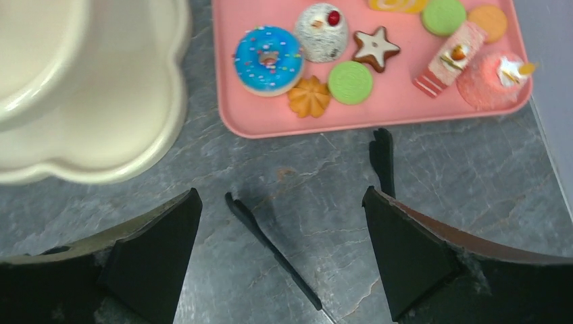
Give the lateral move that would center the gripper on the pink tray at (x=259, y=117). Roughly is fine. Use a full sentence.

Compared with the fingertips, the pink tray sits off to the side by 2 cm to the left.

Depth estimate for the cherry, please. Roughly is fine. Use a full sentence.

Measured from the camera, the cherry is 27 cm away.

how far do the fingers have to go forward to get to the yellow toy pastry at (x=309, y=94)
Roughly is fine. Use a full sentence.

In the pointing direction, the distance still to close between the jaws and the yellow toy pastry at (x=309, y=94) is 15 cm.

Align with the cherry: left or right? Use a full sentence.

Relative to the gripper, the cherry is on the right.

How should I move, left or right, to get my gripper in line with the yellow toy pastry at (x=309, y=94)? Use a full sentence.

Relative to the end effector, the yellow toy pastry at (x=309, y=94) falls on the right.

